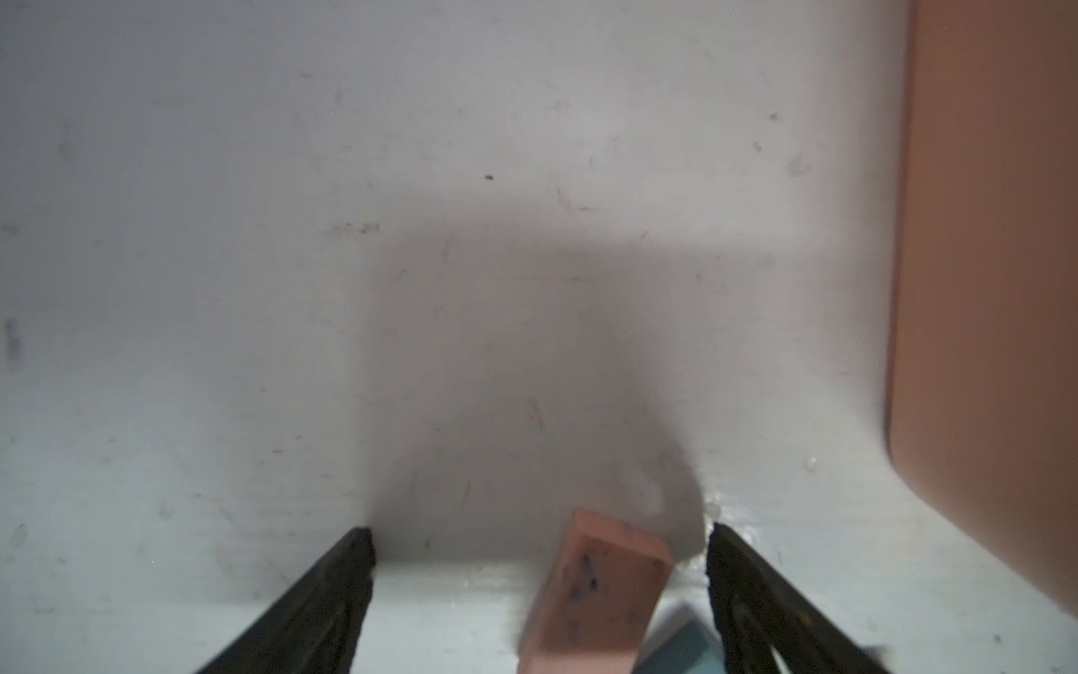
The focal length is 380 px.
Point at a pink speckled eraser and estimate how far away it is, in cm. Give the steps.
Pixel: (593, 611)
Edges: (545, 587), (646, 628)
Size in the image = √((646 - 545)² + (628 - 587)²) = 109 px
Real size ≈ 2.6 cm
Depth = focal length × real size / size in the image = 380 × 2.6 / 109 = 9.1 cm
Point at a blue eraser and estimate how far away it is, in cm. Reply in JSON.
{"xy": [690, 654], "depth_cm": 9.5}
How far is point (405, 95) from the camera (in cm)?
8.3
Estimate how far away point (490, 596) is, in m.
0.099
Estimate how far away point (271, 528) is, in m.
0.095
